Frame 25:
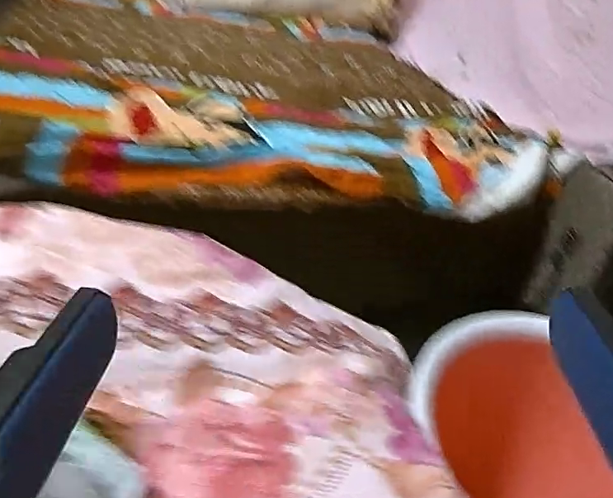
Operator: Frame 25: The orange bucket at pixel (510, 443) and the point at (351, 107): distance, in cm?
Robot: approx. 83.2 centimeters
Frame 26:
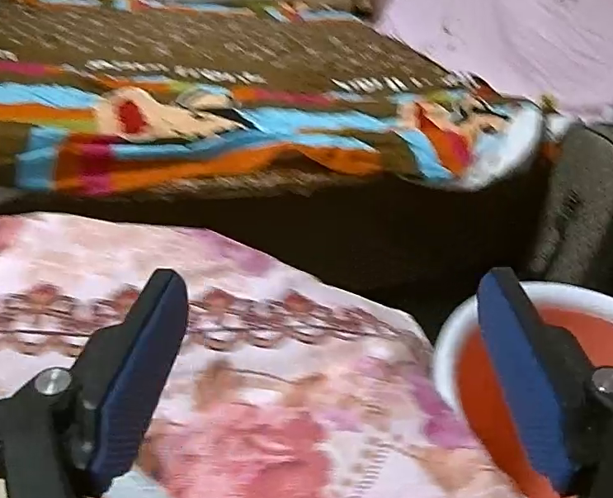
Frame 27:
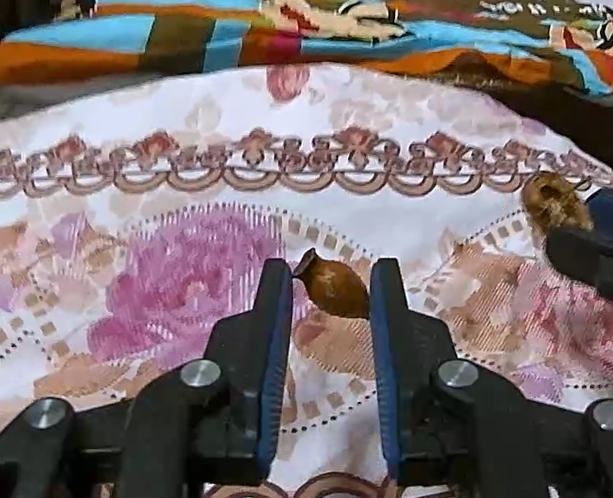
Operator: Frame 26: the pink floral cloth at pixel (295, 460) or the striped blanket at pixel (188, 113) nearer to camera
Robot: the pink floral cloth
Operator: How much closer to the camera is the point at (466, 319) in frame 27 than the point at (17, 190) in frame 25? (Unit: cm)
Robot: 35.5 centimeters
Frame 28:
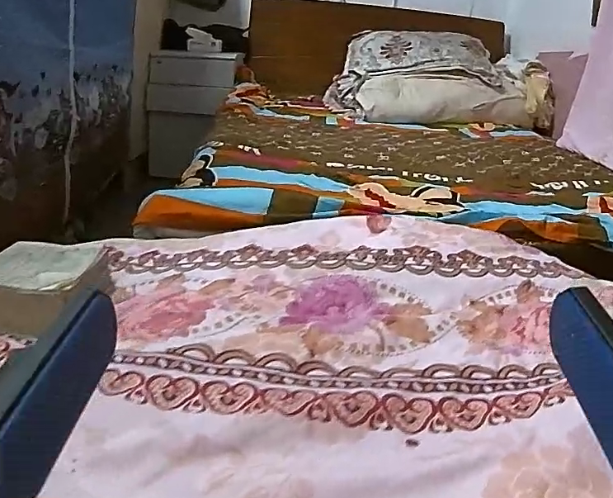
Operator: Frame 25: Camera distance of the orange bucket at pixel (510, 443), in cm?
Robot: approx. 47.1 centimeters
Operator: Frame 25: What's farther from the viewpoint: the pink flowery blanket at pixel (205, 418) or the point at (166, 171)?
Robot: the point at (166, 171)
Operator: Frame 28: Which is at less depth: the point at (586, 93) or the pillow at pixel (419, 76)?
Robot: the point at (586, 93)
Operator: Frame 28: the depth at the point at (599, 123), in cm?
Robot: approx. 167.7 centimeters
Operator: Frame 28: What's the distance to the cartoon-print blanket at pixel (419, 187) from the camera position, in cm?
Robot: approx. 115.0 centimeters
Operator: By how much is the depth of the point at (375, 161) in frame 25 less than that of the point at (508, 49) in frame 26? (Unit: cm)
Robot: 51.9 centimeters
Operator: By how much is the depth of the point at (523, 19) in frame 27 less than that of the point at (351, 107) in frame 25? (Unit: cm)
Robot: 17.0 centimeters
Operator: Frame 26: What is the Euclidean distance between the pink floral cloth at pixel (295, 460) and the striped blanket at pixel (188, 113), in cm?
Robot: approx. 72.5 centimeters
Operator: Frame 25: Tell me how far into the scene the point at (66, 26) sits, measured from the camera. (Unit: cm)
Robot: approx. 118.5 centimeters
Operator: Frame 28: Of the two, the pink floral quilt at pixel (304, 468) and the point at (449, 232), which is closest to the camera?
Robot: the pink floral quilt at pixel (304, 468)
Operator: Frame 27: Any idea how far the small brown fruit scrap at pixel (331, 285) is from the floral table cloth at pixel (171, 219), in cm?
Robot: approx. 9.7 centimeters
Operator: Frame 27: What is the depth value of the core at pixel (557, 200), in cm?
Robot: approx. 15.6 centimeters
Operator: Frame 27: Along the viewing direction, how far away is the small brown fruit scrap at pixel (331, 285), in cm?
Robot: approx. 12.9 centimeters
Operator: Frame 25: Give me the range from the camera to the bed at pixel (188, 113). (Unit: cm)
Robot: approx. 87.2 centimeters
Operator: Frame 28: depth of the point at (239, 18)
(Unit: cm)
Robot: approx. 251.8 centimeters
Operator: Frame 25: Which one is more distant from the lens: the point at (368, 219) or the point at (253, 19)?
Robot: the point at (253, 19)
